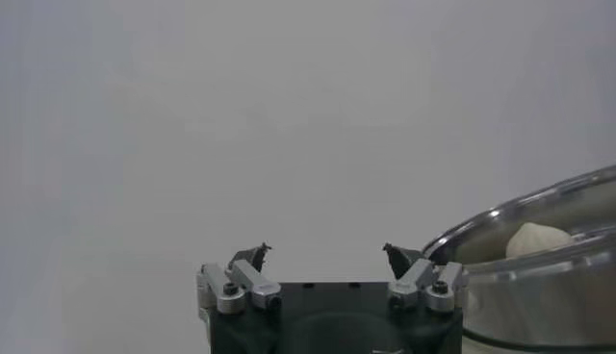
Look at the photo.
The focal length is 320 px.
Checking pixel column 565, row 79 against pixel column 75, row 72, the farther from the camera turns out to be pixel column 565, row 79.
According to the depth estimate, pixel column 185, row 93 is 0.627 meters from the camera.
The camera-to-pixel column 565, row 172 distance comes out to 0.682 meters.
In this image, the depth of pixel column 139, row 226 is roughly 0.603 meters.
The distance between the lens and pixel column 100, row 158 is 0.598 meters.
